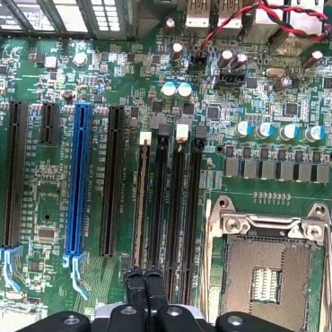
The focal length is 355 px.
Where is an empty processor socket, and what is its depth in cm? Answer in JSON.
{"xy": [268, 274], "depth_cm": 20.8}
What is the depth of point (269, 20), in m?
0.182
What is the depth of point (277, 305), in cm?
20.7
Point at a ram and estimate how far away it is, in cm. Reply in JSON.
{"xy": [142, 206], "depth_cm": 20.4}
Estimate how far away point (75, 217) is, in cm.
21.2
